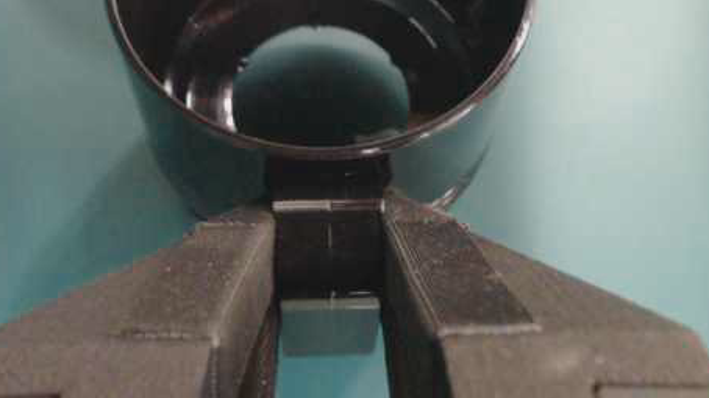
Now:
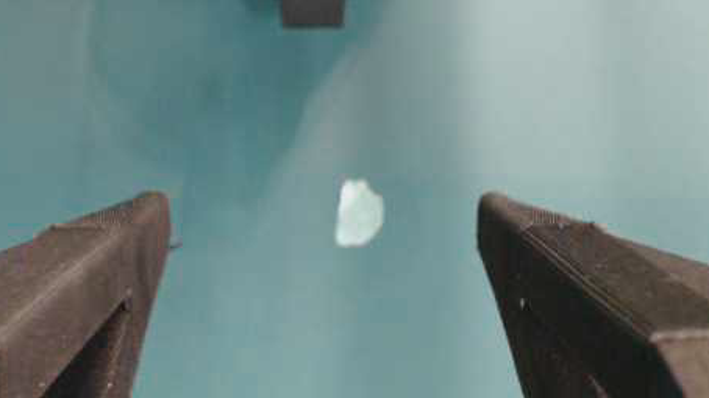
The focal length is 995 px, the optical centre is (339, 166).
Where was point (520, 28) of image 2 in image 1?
hidden
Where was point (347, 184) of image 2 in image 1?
out of view
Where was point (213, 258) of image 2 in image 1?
out of view
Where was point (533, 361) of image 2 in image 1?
on the gripper
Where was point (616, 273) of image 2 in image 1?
on the gripper
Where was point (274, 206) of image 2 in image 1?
out of view
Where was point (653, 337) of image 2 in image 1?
on the gripper
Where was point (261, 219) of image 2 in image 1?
out of view
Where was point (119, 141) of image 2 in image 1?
out of view
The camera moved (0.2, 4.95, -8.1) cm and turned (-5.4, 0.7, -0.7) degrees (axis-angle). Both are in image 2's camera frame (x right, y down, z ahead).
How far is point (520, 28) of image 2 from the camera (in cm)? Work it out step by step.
In image 1: hidden, so can't triangulate
Depth by eye ~ 28.6 cm
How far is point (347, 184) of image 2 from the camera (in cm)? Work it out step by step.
In image 1: out of view, so can't triangulate
Depth by eye ~ 26.8 cm
